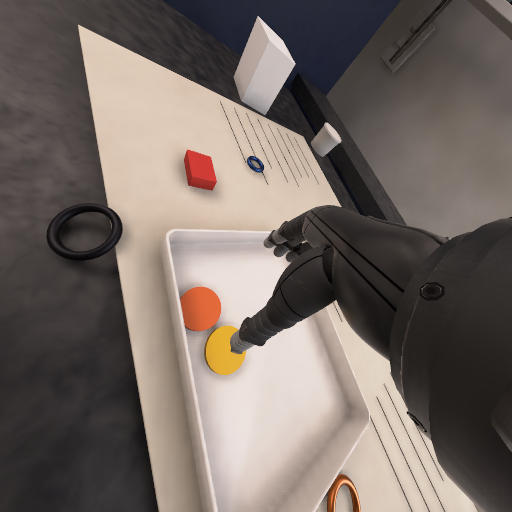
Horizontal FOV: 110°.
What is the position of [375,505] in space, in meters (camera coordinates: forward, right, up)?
(0.321, 0.214, -0.447)

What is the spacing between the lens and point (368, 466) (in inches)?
13.60

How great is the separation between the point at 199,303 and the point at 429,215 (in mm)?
2185

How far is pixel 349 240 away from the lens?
67 mm

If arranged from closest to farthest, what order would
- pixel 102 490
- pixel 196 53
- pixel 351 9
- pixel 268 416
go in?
pixel 102 490
pixel 268 416
pixel 196 53
pixel 351 9

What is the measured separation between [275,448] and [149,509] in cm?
16.2

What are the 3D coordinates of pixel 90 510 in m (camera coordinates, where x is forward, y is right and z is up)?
(0.181, -0.167, -0.257)

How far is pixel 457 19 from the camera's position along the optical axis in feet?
4.530

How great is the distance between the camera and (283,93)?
112.7 centimetres

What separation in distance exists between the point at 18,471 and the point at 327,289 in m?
0.330

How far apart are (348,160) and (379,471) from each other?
1308 millimetres

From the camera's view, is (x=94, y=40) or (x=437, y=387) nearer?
(x=437, y=387)

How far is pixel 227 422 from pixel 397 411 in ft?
1.559

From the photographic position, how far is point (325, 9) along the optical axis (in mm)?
1043

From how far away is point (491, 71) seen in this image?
4.245 ft

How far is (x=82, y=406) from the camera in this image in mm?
205

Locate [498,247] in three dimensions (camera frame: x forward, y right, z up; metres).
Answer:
(0.030, 0.040, 0.001)

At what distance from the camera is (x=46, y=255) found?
239mm

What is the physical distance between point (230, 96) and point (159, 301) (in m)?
0.837

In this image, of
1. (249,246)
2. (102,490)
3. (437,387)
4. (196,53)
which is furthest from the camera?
(196,53)

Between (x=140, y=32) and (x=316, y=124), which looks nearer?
(x=140, y=32)

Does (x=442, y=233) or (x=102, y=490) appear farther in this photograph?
(x=442, y=233)

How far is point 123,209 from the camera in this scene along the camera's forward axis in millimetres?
290
